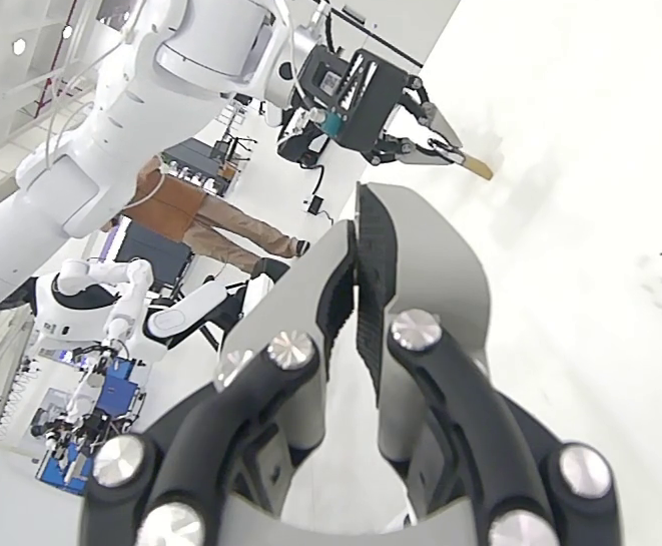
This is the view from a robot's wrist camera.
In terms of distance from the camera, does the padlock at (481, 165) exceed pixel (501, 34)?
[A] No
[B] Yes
A
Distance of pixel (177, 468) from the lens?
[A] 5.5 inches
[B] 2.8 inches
B
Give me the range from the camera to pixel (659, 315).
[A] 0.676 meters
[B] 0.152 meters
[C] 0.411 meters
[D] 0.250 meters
D
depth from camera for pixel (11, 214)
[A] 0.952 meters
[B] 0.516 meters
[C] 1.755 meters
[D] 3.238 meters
B
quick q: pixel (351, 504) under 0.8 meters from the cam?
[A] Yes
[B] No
A
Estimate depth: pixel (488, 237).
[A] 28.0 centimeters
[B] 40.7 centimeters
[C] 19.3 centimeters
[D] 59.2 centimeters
B
